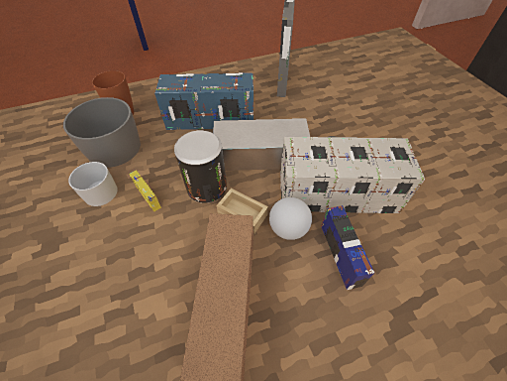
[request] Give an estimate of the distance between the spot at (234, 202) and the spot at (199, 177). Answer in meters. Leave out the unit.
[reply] 0.09
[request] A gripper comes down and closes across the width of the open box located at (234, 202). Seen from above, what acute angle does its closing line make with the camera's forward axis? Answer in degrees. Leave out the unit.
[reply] 32
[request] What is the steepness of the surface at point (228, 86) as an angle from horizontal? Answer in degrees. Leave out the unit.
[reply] 1
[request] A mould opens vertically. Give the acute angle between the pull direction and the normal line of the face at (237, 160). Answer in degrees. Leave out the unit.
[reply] 90
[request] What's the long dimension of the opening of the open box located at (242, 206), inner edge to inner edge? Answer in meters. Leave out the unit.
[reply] 0.06
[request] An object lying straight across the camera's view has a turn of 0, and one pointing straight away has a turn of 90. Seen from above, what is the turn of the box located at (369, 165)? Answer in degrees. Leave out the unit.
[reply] 1
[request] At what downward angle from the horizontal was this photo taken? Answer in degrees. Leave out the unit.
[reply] 53
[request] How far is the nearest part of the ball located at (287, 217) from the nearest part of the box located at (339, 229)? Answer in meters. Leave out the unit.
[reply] 0.02
